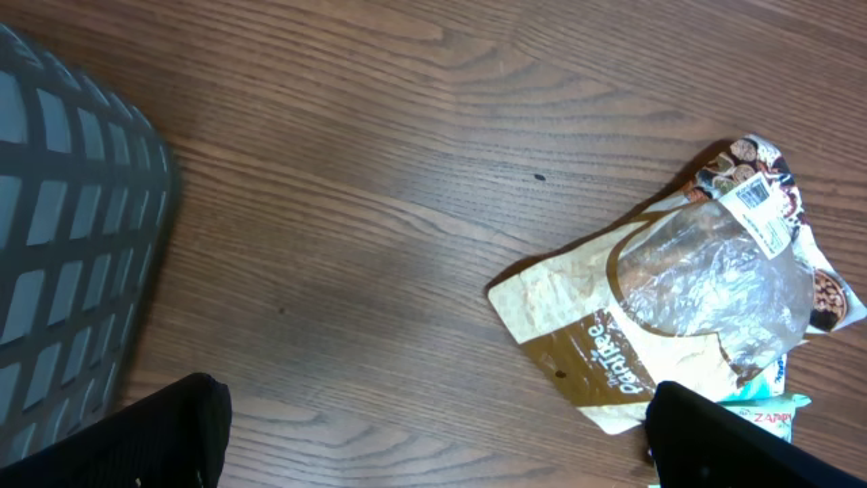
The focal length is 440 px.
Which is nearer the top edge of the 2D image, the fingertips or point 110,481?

The fingertips are closer to the top edge than point 110,481.

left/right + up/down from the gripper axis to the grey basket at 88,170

Shift 14.5 centimeters to the left and 2.0 centimeters up.

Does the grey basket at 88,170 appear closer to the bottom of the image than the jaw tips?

No.

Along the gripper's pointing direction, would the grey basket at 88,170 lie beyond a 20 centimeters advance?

no

